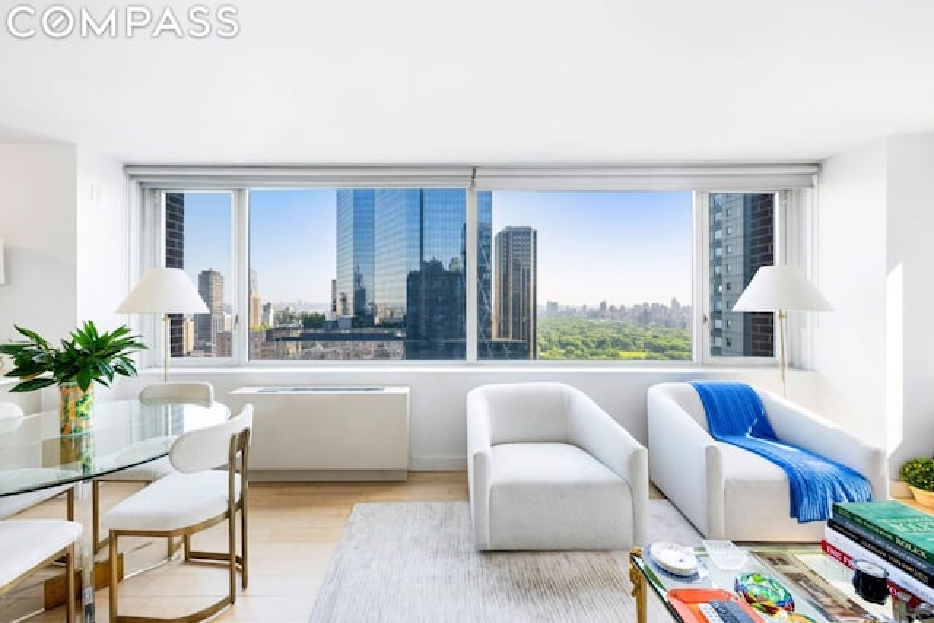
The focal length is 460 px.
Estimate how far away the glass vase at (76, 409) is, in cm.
201.8
